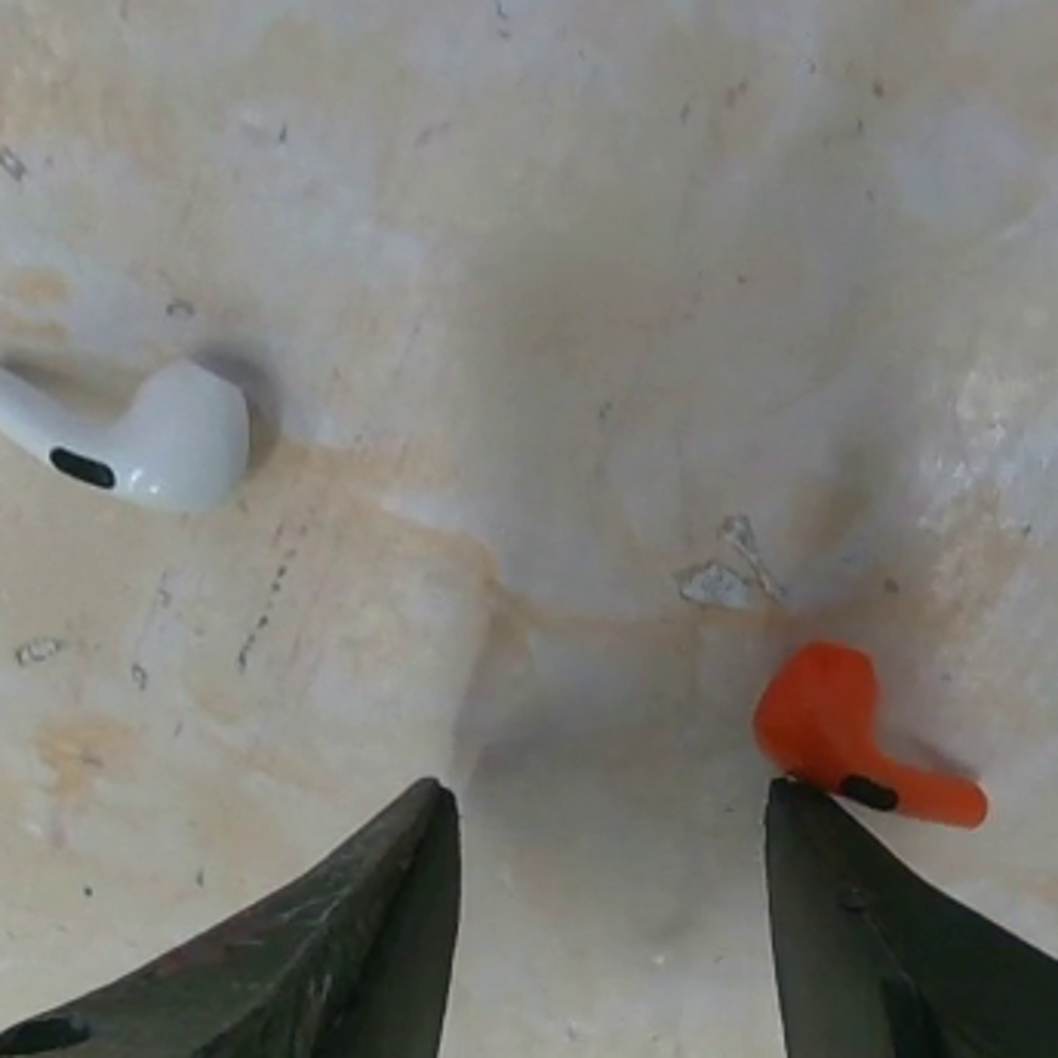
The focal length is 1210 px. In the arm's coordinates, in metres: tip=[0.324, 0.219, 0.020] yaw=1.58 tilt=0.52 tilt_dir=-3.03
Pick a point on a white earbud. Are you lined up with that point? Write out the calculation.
White earbud: pixel (173, 450)
Spot straight below the gripper: (621, 781)
Gap right in the picture ≈ -0.047 m
Gap up in the picture ≈ 0.044 m
Picture right, in the arm's axes = (cos(yaw), sin(yaw)) = (cos(1.58), sin(1.58)) = (-0.009, 1.000)
Picture up, in the arm's axes = (-sin(yaw), cos(yaw)) = (-1.000, -0.009)
Move = gap right × picture right + gap up × picture up = -0.047 × (-0.009, 1.000) + 0.044 × (-1.000, -0.009) = (-0.044, -0.047) m
New position = tip + move = (0.324, 0.219) + (-0.044, -0.047) = (0.280, 0.172) m
Distance to move = √((-0.044)² + (-0.047)²) = 0.064 m
Lined up (within 0.02 m)? 0.064 ≥ 0.02, so no
